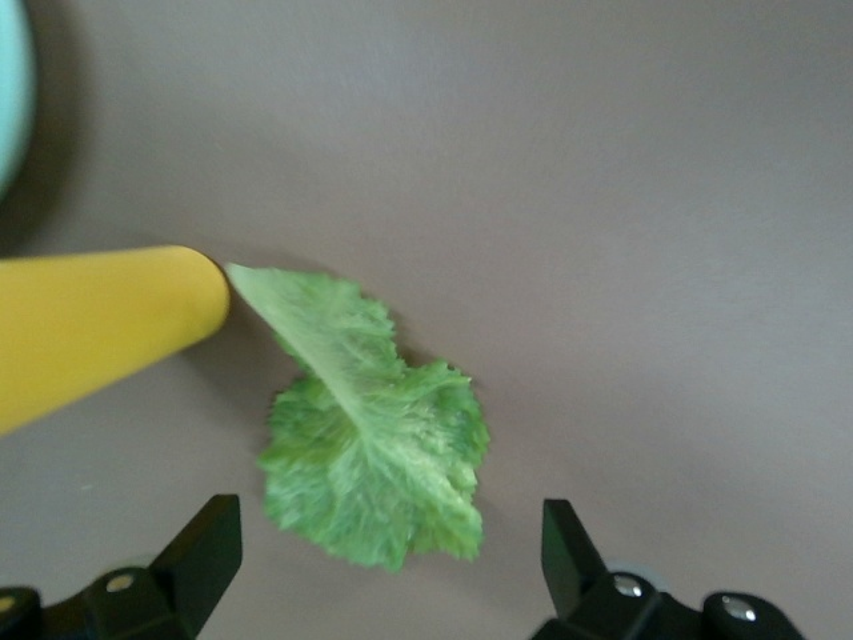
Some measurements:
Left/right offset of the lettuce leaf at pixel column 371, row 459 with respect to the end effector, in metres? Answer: Left: 0.016 metres.
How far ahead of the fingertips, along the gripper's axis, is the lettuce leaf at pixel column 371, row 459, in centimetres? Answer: 7.8 centimetres.
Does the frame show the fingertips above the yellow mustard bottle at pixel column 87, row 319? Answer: No.
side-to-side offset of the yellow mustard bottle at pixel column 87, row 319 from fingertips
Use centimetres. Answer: Left: 9.2 centimetres.
